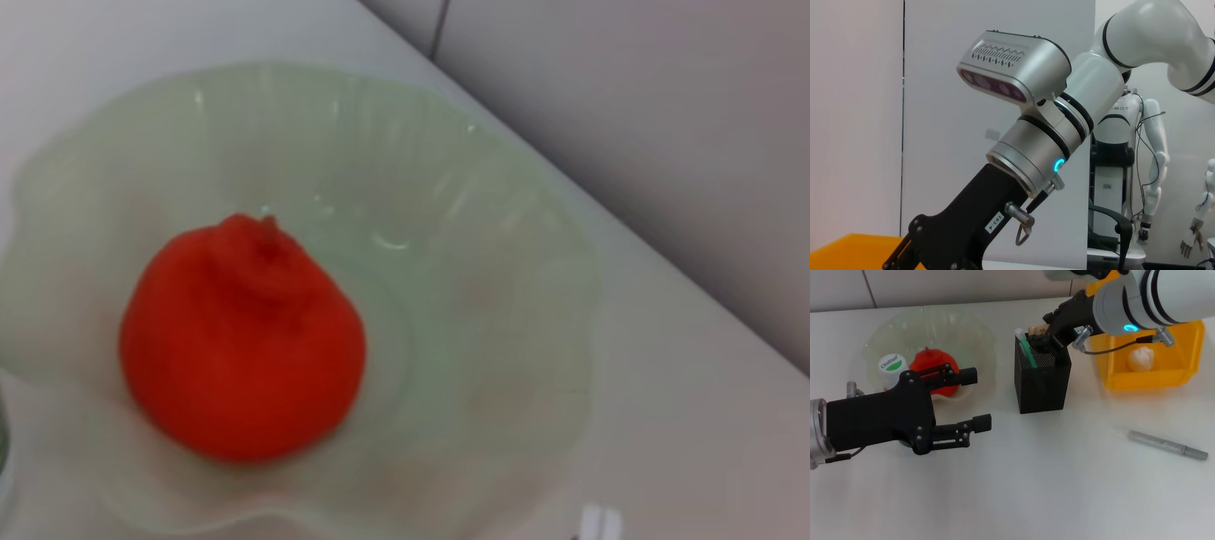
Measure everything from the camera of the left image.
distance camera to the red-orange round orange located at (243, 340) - 30.6 centimetres
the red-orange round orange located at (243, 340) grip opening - 8.6 centimetres
